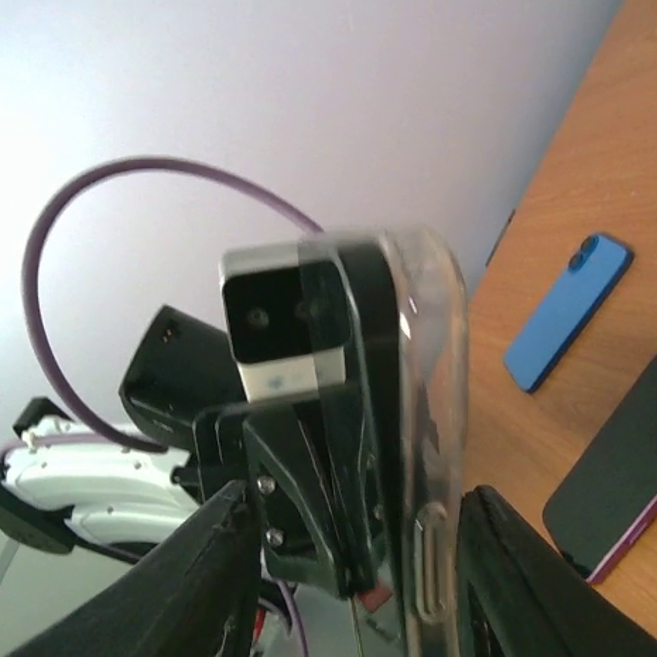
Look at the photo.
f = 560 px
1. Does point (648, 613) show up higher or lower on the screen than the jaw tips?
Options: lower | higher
lower
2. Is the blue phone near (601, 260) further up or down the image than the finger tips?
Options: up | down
up
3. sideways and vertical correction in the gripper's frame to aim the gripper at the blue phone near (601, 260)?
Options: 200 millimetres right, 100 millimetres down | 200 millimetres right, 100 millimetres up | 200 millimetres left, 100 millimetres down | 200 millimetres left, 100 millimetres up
200 millimetres right, 100 millimetres down
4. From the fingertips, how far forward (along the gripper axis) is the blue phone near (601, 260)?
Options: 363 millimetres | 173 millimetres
363 millimetres
